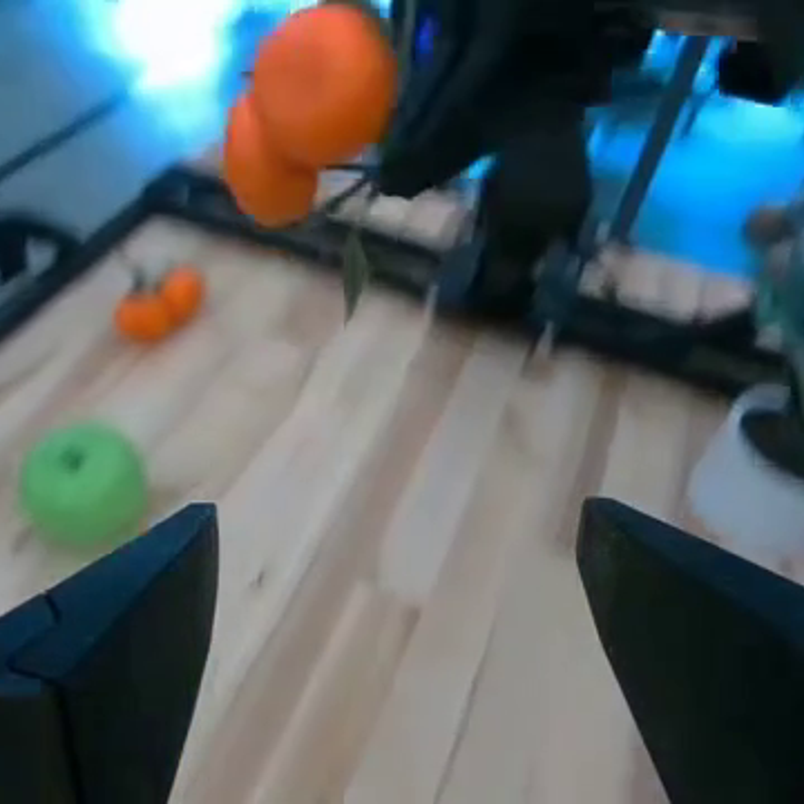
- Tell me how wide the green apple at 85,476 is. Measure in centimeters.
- 7 cm
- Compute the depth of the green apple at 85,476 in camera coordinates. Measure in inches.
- 17 in
